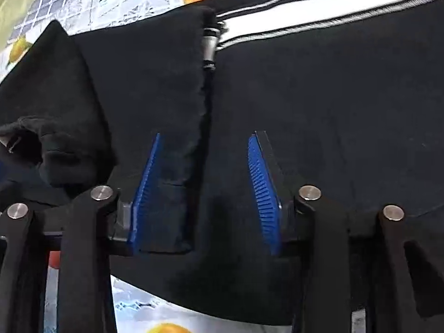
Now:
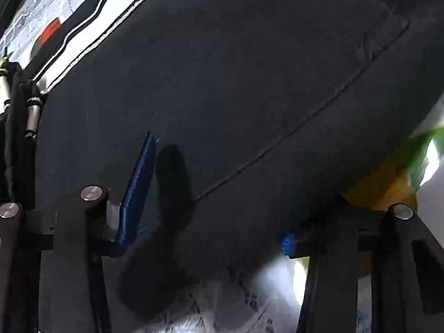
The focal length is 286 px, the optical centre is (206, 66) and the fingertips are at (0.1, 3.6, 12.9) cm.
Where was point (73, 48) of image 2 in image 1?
[288, 14]
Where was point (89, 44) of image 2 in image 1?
[316, 20]
